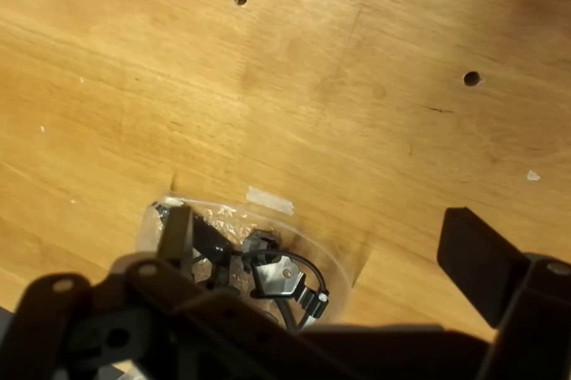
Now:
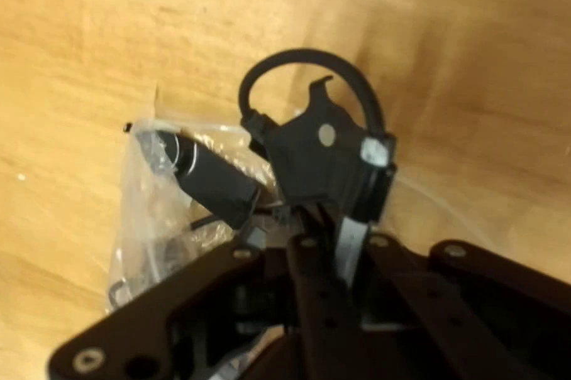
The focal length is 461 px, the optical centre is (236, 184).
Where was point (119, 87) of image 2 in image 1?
[144, 159]
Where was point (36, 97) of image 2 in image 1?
[87, 156]
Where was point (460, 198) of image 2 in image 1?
[334, 242]
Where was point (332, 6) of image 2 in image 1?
[268, 138]
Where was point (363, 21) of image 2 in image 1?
[284, 148]
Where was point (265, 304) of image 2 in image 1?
on the gripper
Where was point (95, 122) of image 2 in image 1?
[127, 176]
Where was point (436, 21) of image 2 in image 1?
[321, 155]
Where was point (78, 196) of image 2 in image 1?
[112, 217]
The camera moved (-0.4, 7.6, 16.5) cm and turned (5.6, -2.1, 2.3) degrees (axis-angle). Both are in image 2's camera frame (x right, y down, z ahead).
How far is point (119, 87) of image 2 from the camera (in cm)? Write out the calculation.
In image 1: (144, 159)
Lens distortion: small
Corrected for the turn = (144, 159) rotated by (-5.6, 2.1, -2.3) degrees = (161, 207)
Parallax in y = 207 - 87 = 120 px
Pixels from centre = 207 - 184 = 23 px
Depth = (focal length · move down - pixels from centre · move ahead) / parallax = (461 · 7.6 - 23 · 16.5) / 120 = (3503.6 - 379.5) / 120 = 3124.1 / 120 = 26.0 cm
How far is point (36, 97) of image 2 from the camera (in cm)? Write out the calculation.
In image 1: (87, 156)
Lens distortion: small
Corrected for the turn = (87, 156) rotated by (-5.6, 2.1, -2.3) degrees = (105, 207)
Parallax in y = 207 - 97 = 110 px
Pixels from centre = 207 - 184 = 23 px
Depth = (focal length · move down - pixels from centre · move ahead) / parallax = (461 · 7.6 - 23 · 16.5) / 110 = (3503.6 - 379.5) / 110 = 3124.1 / 110 = 28.4 cm
